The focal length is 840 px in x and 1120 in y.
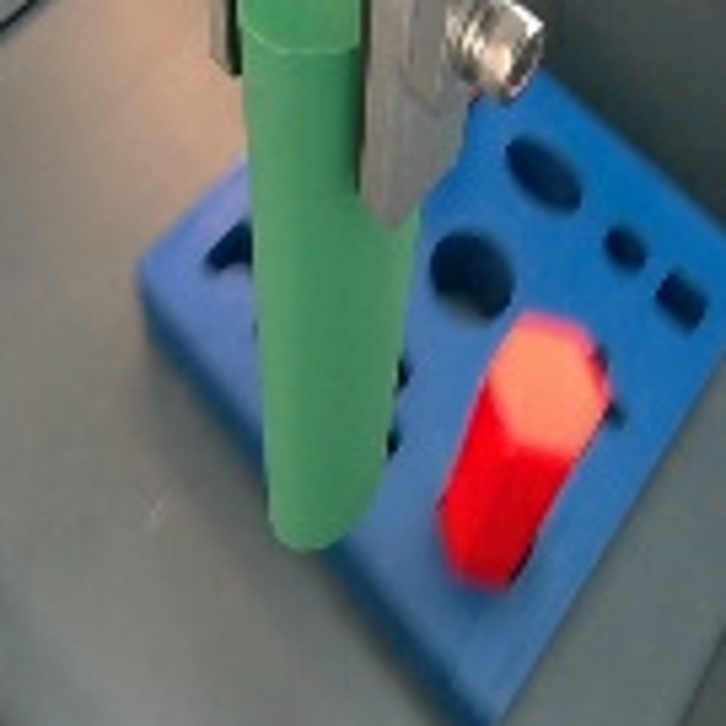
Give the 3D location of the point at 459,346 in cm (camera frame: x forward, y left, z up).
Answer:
(41.2, -4.6, 0.6)

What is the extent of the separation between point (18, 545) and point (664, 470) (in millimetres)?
329

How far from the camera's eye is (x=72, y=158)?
49.1 centimetres

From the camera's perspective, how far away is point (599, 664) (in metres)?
0.415

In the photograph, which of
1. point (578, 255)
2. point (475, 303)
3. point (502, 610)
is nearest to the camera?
point (502, 610)

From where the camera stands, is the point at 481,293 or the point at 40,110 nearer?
the point at 481,293

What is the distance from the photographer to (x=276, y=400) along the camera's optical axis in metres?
0.202

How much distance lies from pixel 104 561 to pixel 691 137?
0.369 m

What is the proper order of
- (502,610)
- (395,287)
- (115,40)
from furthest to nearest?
(115,40) → (502,610) → (395,287)

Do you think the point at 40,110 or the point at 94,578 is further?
the point at 40,110

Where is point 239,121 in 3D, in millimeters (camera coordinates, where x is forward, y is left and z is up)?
(511, 77, 113)

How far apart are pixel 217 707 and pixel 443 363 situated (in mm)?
159

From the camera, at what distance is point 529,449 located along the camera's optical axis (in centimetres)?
28.4

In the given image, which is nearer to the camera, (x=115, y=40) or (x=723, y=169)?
(x=723, y=169)

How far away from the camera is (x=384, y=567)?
37.0 cm

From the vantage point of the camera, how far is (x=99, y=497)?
1.377 ft

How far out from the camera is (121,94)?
20.11 inches

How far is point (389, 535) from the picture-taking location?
1.229ft

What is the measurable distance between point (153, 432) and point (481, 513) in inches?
7.42

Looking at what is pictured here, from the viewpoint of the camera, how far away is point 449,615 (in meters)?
0.365

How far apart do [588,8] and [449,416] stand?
22.5 cm

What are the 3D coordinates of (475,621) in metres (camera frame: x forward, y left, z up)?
(0.365, -0.046, -0.080)

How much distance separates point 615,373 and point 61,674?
0.281 metres
